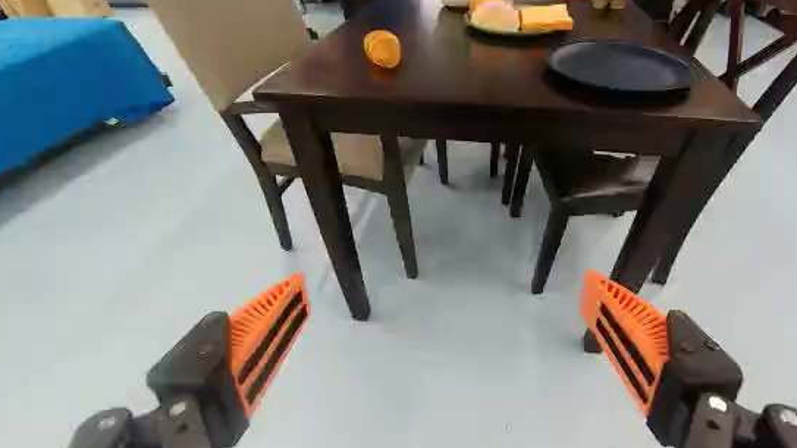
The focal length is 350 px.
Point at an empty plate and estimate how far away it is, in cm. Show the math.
Location: (621, 68)
Opposite edges: (548, 60), (693, 81)
Size in the image = √((693 − 548)² + (81 − 60)²) = 147 px
Actual size ≈ 24.0 cm
Distance = focal length × actual size / size in the image = 350 × 24.0 / 147 = 57.1 cm
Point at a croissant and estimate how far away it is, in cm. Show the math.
Location: (385, 50)
Opposite edges: (363, 49), (401, 49)
Size in the image = 401 − 363 = 38 px
Actual size ≈ 7.0 cm
Distance = focal length × actual size / size in the image = 350 × 7.0 / 38 = 64.5 cm
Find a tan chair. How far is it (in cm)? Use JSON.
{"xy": [203, 22], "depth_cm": 78.5}
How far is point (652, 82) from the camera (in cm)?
57.8
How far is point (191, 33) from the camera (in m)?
0.759
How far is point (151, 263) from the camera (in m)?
1.236
